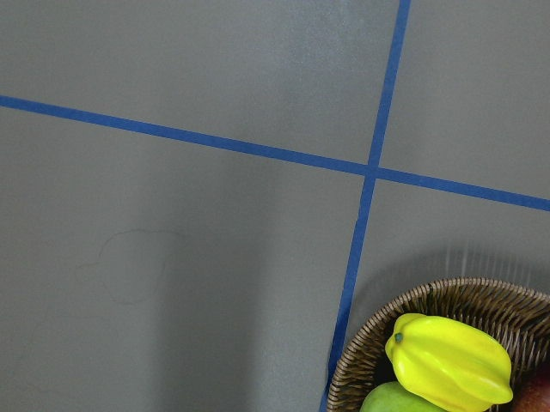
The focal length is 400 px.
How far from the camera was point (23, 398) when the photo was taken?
36.3cm

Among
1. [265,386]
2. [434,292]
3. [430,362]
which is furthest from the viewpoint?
[265,386]

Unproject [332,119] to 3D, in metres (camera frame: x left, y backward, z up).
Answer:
(-0.052, -0.361, 0.077)

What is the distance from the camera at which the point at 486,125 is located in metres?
0.356

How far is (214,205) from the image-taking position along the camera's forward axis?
0.362m

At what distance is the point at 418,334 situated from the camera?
0.292 metres

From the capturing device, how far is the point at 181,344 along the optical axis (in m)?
0.360

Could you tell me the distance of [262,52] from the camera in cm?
36.6

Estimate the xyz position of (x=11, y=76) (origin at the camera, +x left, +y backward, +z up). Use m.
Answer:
(0.250, -0.373, 0.121)

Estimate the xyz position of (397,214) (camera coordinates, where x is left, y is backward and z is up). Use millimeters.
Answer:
(-110, -357, -9)

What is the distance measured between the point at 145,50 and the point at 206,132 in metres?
0.097

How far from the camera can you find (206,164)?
364mm

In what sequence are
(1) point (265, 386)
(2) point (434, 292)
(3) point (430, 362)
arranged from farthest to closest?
(1) point (265, 386) > (2) point (434, 292) > (3) point (430, 362)

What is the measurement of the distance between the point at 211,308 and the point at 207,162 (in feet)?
0.437

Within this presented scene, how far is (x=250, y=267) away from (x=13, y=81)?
0.935 ft

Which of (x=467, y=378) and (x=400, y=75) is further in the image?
(x=400, y=75)

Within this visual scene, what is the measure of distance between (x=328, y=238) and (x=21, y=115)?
1.014ft

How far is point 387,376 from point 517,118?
0.843ft

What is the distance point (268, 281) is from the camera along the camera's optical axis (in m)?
0.359

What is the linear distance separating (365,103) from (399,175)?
0.072 m

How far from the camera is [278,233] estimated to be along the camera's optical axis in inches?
14.16

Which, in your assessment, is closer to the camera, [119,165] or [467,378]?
[467,378]

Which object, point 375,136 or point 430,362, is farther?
point 375,136
